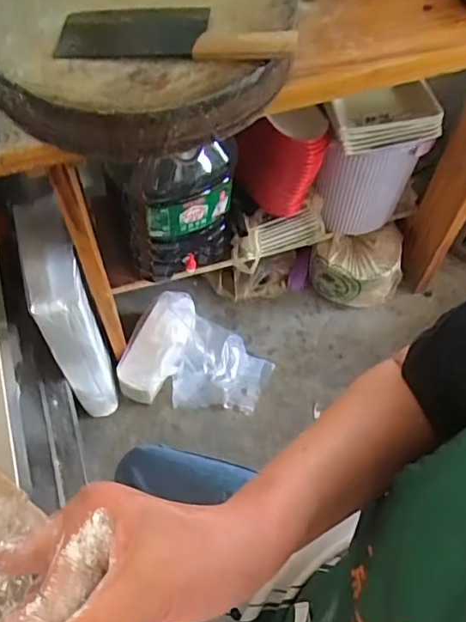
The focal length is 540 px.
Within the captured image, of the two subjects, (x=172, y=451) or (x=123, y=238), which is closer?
(x=172, y=451)

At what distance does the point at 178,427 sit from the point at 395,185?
2.482 ft

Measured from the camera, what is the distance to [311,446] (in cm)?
30.6

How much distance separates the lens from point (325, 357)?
1.436 m

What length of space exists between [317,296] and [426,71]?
69.2 cm

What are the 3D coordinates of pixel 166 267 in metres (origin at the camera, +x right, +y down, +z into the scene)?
(-0.149, -0.092, 1.184)

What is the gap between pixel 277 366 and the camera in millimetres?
1354

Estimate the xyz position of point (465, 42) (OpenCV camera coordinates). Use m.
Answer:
(0.329, -0.379, 0.842)

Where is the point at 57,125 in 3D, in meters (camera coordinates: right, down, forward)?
(-0.212, -0.219, 0.648)

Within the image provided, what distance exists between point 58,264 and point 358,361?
80.2 cm

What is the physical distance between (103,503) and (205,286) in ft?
4.043

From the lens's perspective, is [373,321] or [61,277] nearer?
[61,277]

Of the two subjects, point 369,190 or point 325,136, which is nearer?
point 325,136

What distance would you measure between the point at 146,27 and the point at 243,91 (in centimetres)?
14.0

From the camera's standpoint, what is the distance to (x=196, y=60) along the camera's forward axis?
65.7 centimetres

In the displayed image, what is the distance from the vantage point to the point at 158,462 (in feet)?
2.351

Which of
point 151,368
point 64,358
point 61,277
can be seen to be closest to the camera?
point 61,277

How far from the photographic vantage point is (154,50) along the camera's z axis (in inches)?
27.72

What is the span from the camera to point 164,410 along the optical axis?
1279 millimetres

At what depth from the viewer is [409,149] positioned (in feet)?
3.893

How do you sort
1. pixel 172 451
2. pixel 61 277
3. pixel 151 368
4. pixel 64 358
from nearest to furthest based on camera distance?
pixel 172 451 → pixel 61 277 → pixel 64 358 → pixel 151 368

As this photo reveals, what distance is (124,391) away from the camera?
1.273 m

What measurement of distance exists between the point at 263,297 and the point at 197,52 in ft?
2.888
